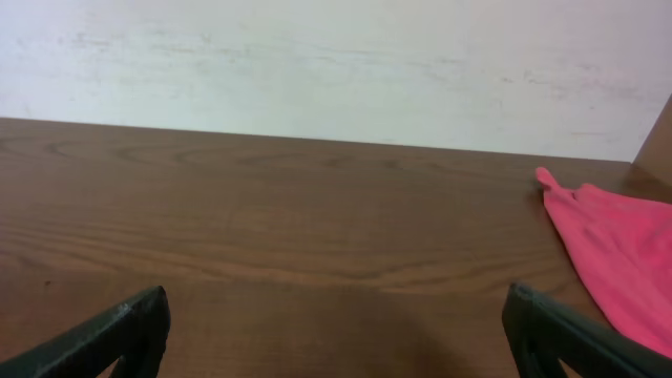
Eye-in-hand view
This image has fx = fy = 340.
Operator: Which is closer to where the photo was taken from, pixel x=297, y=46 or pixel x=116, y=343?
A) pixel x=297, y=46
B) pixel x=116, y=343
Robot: B
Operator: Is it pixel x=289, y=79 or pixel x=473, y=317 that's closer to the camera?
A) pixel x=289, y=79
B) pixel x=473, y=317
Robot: B
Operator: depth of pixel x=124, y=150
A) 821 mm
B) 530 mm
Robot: B
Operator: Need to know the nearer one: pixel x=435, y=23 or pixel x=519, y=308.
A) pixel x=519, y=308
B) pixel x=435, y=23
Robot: A
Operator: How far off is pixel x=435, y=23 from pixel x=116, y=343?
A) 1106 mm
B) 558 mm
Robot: B
